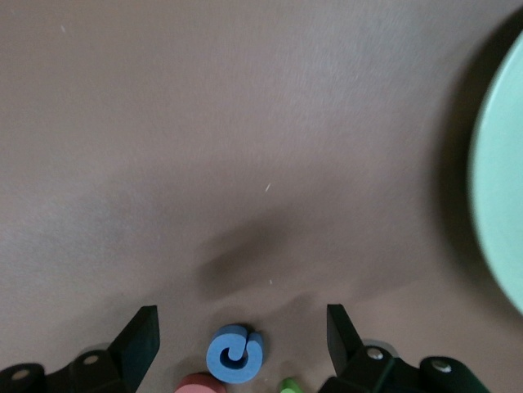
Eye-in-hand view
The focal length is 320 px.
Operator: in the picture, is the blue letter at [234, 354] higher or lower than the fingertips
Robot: Lower.
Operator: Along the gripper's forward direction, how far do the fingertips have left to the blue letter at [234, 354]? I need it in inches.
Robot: Approximately 0.4 in.
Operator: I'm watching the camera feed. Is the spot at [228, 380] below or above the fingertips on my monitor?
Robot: Below.
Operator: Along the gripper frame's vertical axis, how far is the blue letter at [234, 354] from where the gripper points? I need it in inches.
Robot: 1.2 in down.
